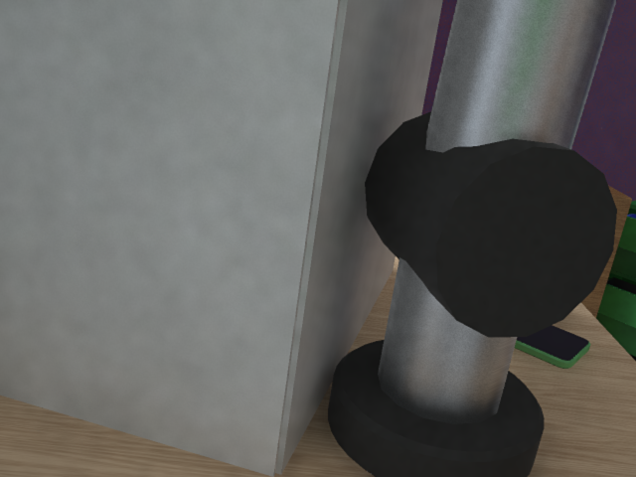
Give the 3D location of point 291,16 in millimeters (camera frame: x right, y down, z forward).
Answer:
(-12, -102, 284)

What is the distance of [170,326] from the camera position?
35.1cm

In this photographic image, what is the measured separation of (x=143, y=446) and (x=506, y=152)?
267 mm

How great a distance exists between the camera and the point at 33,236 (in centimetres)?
36.1

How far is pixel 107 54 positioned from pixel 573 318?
52.8 cm

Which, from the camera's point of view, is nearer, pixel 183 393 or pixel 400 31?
pixel 183 393

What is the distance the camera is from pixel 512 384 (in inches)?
16.70

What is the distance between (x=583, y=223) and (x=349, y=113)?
0.454 feet

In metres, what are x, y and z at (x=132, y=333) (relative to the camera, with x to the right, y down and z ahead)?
(-0.106, 0.054, 0.360)

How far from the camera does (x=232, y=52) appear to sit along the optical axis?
0.976ft

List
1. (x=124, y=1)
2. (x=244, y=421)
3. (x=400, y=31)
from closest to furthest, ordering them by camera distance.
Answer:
(x=124, y=1) → (x=244, y=421) → (x=400, y=31)

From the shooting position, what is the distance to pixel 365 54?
13.19 inches

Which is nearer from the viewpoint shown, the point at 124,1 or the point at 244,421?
the point at 124,1

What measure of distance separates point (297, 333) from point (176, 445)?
0.111 m

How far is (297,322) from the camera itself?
13.05 inches

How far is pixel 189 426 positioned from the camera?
14.46 inches

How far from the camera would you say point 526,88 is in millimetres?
307

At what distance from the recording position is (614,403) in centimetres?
48.4

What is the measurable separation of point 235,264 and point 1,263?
0.148 meters

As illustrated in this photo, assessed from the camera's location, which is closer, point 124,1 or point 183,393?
point 124,1

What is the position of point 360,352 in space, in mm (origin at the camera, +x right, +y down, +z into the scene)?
(31, 82, 441)

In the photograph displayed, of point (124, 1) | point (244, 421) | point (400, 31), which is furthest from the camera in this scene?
point (400, 31)

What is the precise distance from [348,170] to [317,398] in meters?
0.164
